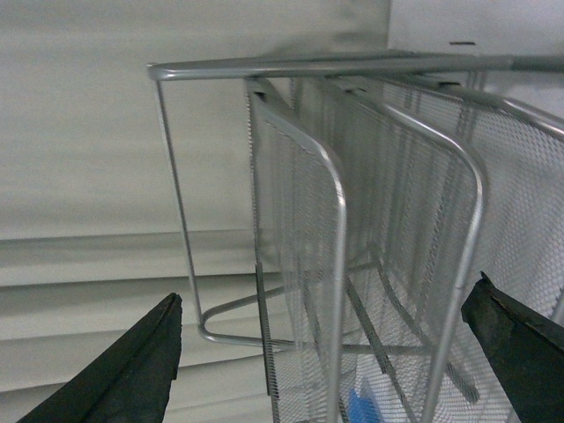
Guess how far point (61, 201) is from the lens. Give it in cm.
45.0cm
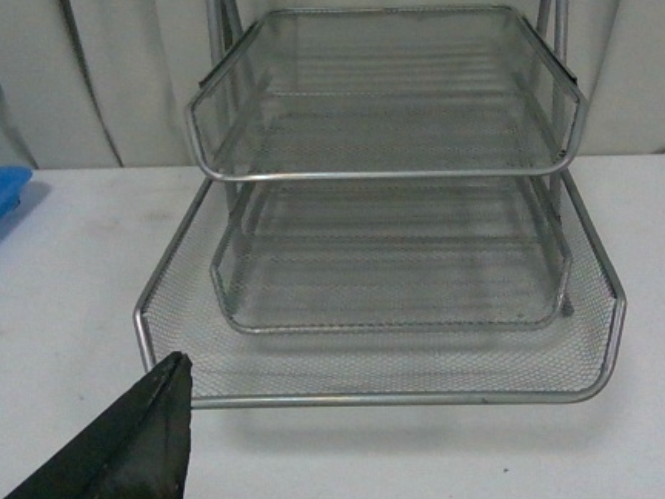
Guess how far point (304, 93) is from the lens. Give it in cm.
68.8cm
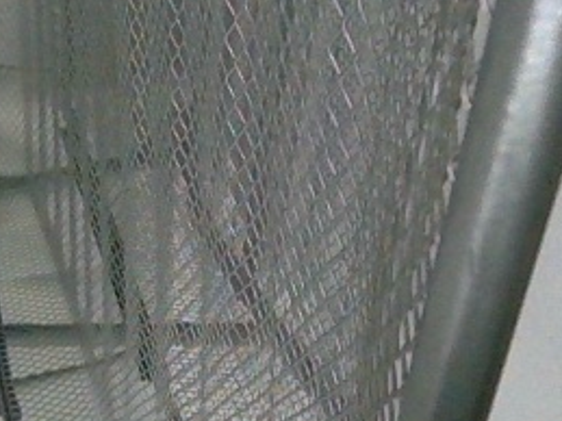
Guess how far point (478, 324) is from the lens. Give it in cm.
6.7cm
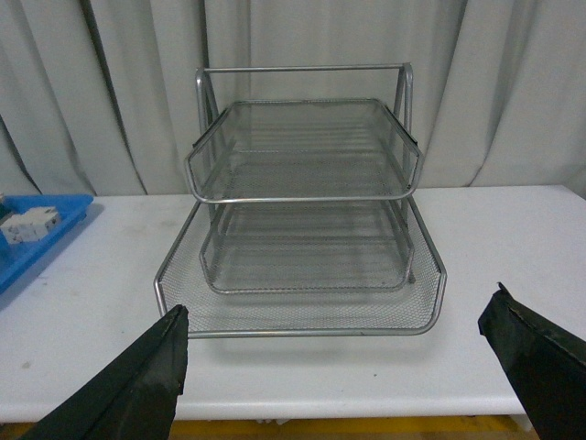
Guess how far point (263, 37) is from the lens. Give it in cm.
59.1cm
